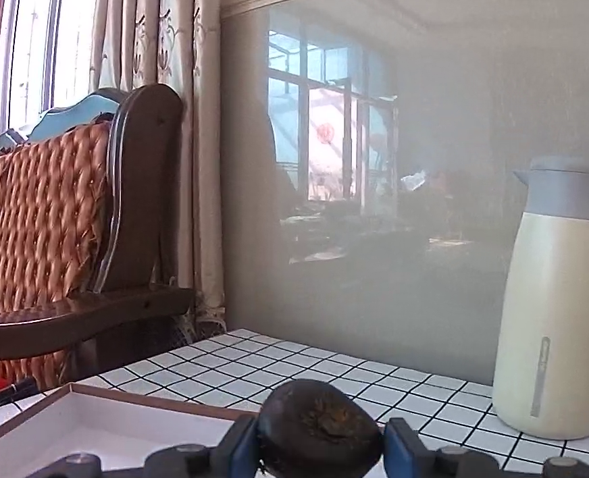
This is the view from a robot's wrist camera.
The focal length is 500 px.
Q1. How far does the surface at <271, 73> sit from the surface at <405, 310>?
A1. 42.3 cm

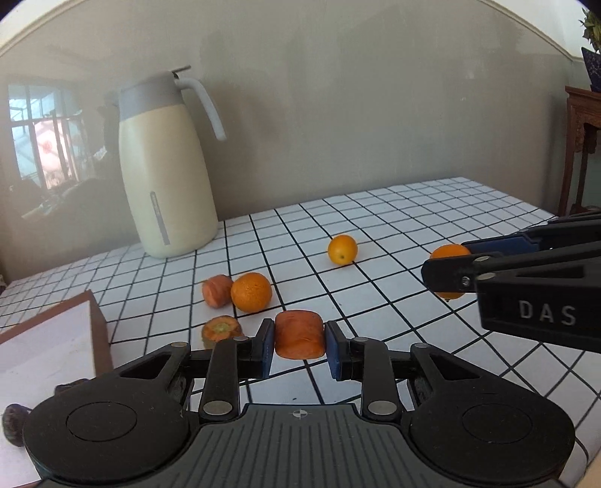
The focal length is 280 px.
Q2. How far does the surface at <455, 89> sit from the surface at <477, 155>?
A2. 19.6 cm

